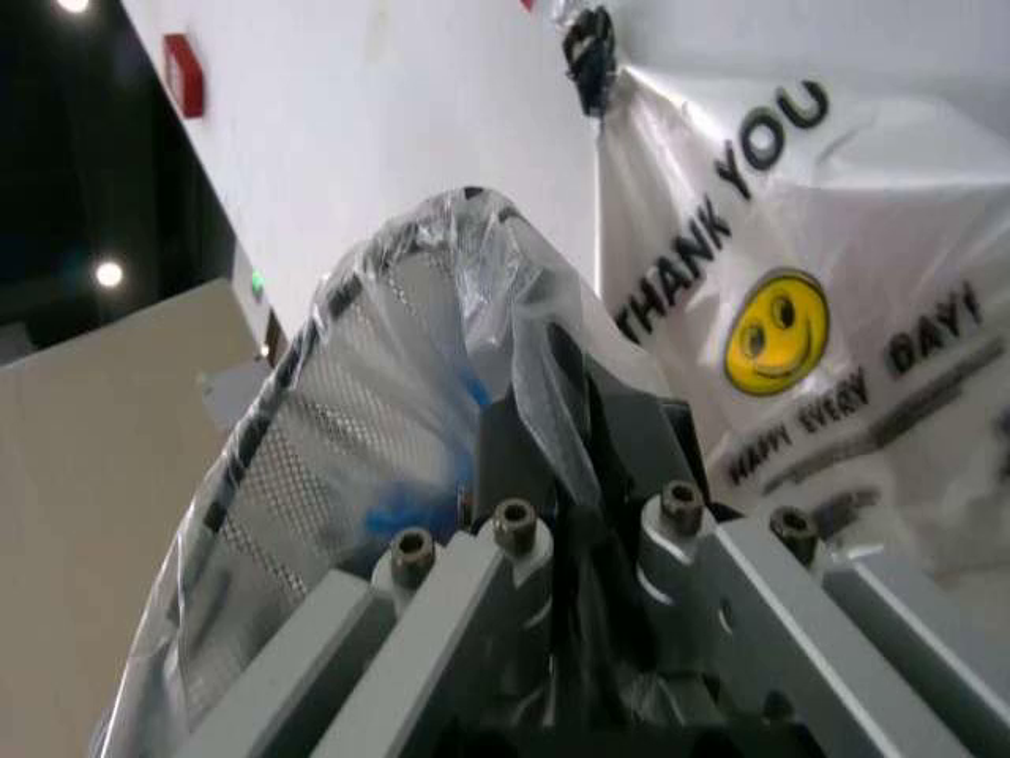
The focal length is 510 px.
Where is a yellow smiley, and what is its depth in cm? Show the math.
Location: (777, 340)
Endpoints: (750, 394), (809, 275)
Span in pixels = √((809 − 750)² + (394 − 275)²) = 133 px
Actual span ≈ 9.7 cm
Distance from the camera = focal length × actual span ÷ span in pixels = 510 × 9.7 ÷ 133 = 37.2 cm
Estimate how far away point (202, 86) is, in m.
1.049
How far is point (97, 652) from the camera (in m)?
1.732
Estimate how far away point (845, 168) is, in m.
0.315
